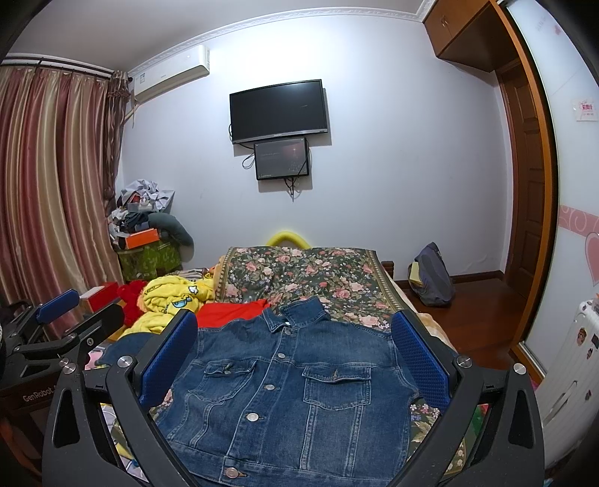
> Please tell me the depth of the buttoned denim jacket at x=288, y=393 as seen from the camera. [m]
Approximately 0.35 m.
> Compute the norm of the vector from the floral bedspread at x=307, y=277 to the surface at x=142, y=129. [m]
Approximately 2.20 m.
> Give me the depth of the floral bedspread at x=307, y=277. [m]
Approximately 0.91 m.
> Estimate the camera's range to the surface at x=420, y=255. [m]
Approximately 1.62 m.
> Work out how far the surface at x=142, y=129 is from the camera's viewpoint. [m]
Approximately 1.73 m.
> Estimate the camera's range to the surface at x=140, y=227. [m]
Approximately 1.50 m.
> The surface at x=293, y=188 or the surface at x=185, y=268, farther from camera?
The surface at x=185, y=268.
